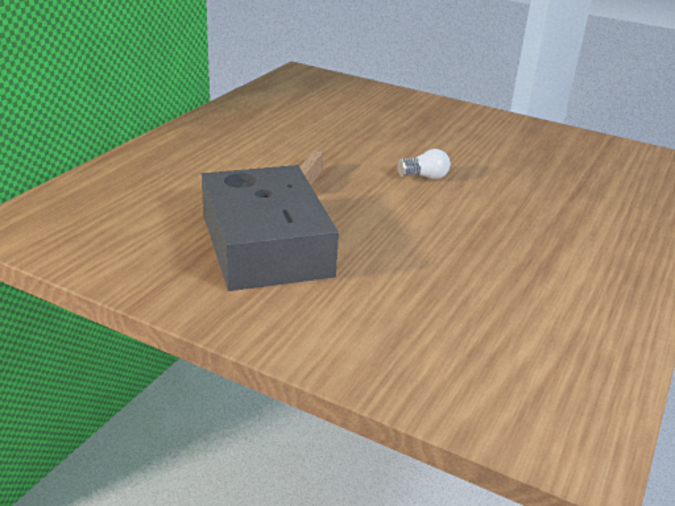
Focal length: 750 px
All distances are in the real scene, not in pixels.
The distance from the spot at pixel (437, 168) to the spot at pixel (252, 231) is 13.8 inches.
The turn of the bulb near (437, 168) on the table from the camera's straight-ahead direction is 68°.
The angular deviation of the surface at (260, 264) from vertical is 0°.
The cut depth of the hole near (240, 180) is 0.5 inches.
